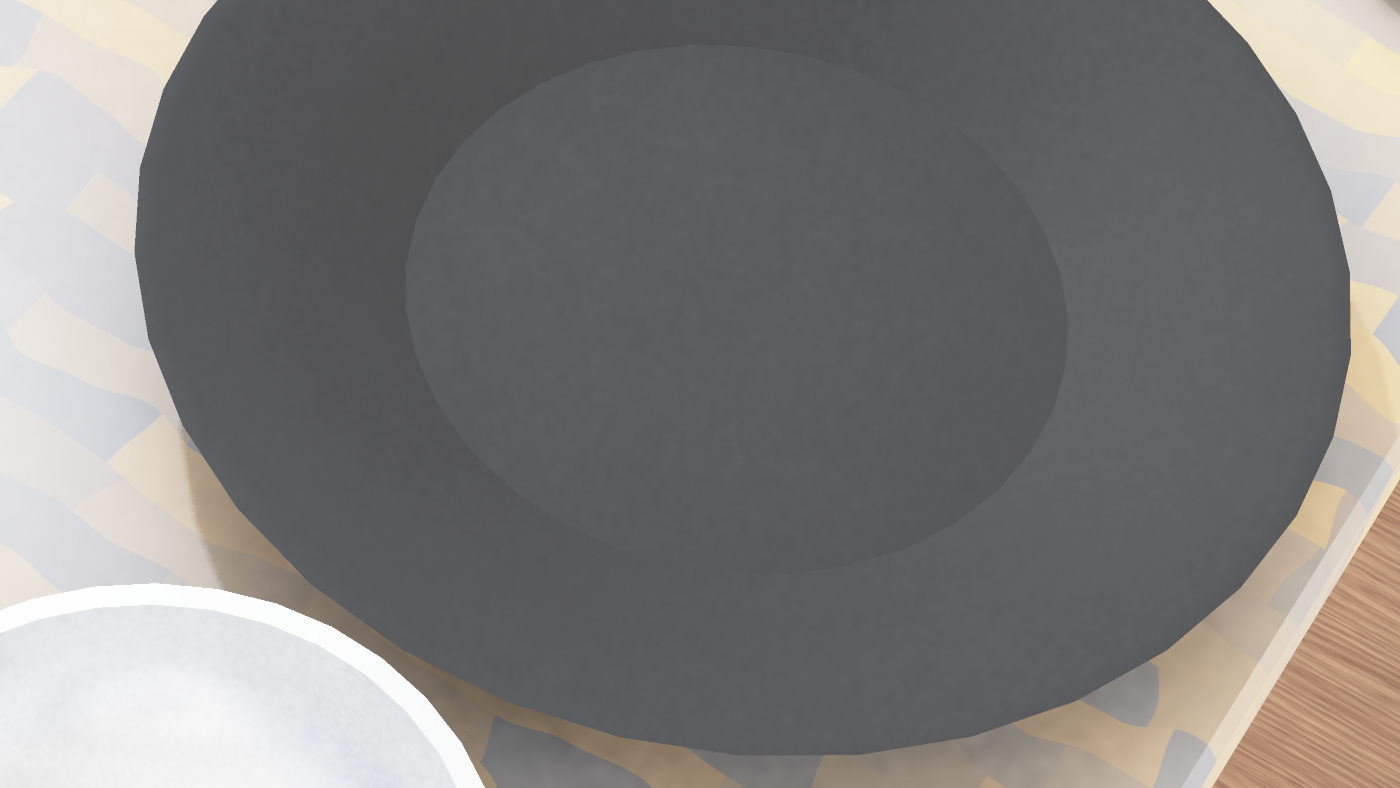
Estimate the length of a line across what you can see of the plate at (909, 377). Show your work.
Actual size: about 15.8 cm
Edges: (164, 377), (1345, 377)
Size in pixels = 1345 - 164 = 1181 px
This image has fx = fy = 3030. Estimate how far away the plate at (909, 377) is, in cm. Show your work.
Depth = focal length * actual size / size in pixels = 3030 * 15.8 / 1181 = 40.5 cm
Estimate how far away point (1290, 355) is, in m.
0.416
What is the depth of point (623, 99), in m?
0.450
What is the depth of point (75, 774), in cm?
37.4
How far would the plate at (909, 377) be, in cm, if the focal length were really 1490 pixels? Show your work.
Depth = focal length * actual size / size in pixels = 1490 * 15.8 / 1181 = 19.9 cm
